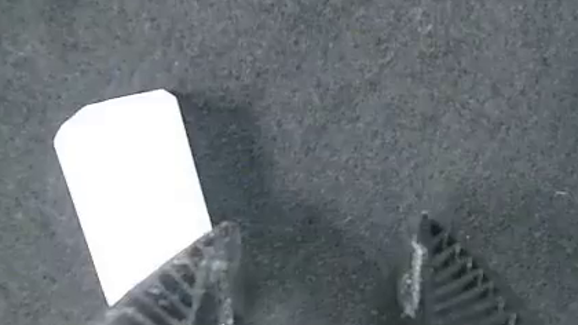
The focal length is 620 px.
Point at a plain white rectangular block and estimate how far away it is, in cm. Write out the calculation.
Position in the image: (135, 190)
Edge pixels: (75, 212), (196, 172)
Span in the image = √((196 - 75)² + (212 - 172)²) = 127 px
Actual span ≈ 2.7 cm
Depth = focal length × actual span / span in the image = 620 × 2.7 / 127 = 13.2 cm
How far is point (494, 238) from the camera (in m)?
0.15
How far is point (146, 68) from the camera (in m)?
0.14
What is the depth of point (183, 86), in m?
0.14
